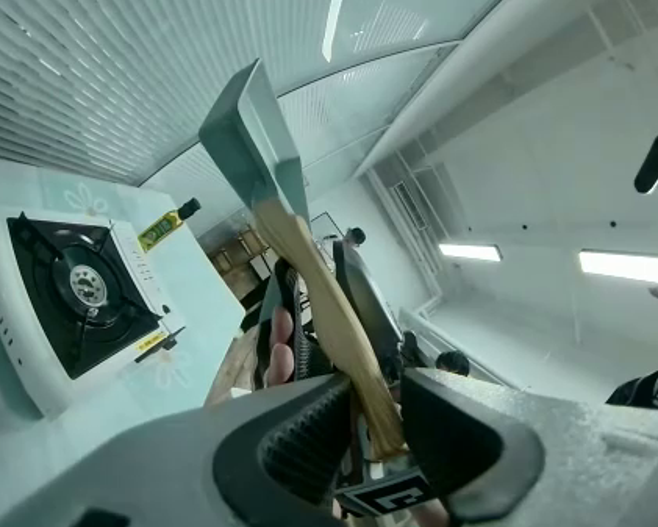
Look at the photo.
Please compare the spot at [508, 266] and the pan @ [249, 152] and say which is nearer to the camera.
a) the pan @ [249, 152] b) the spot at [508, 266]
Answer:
a) the pan @ [249, 152]
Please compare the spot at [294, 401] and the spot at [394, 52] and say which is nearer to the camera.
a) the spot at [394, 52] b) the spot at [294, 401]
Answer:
b) the spot at [294, 401]
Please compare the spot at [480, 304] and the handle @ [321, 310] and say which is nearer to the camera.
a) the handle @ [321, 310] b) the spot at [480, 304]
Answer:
a) the handle @ [321, 310]
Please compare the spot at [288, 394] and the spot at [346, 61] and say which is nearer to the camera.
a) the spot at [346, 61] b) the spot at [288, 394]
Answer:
b) the spot at [288, 394]
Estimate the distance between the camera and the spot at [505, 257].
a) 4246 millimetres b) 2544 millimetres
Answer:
b) 2544 millimetres
